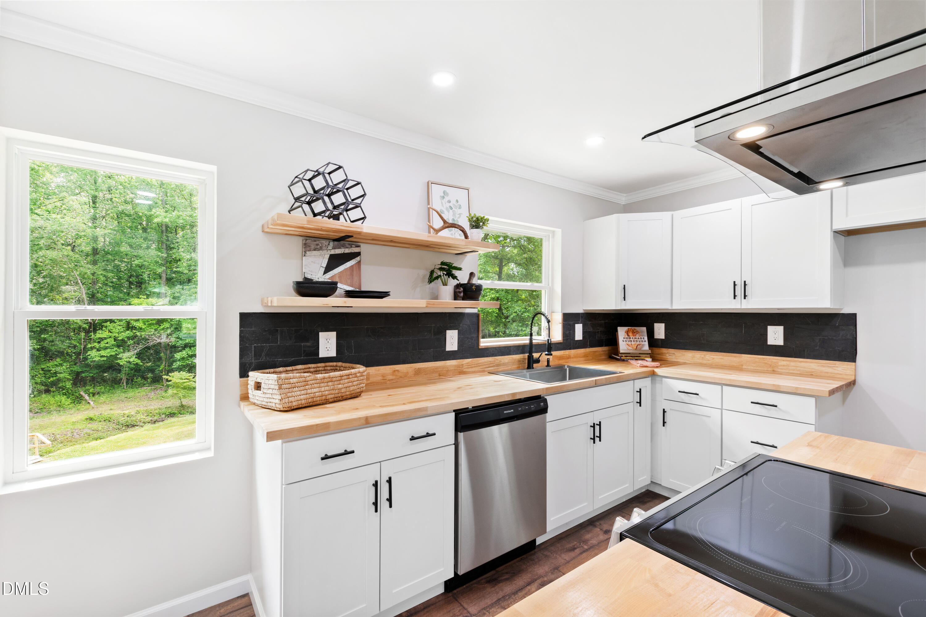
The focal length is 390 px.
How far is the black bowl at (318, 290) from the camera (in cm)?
185.7
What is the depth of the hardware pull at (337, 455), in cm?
146.8
